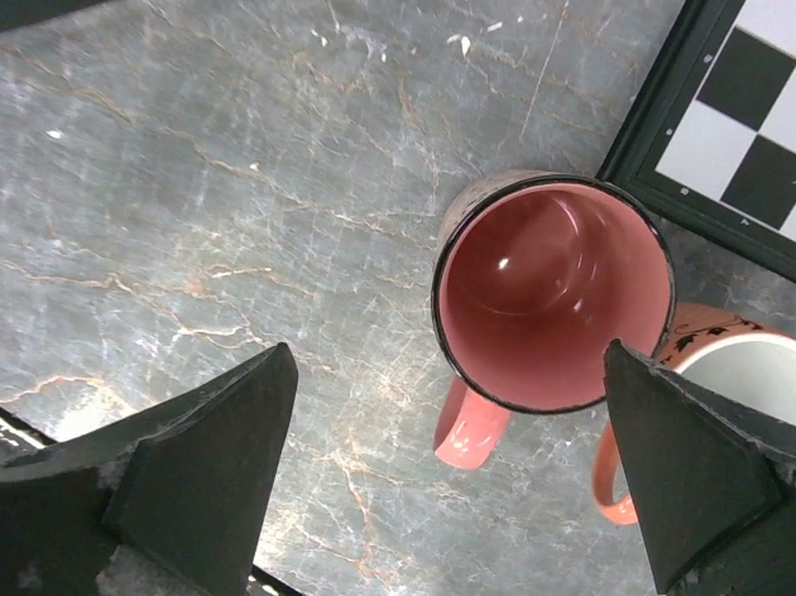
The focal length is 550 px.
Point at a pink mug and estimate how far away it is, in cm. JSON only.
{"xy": [552, 283], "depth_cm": 30.5}
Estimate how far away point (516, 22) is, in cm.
27.8
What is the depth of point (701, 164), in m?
0.260
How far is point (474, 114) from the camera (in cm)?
28.8
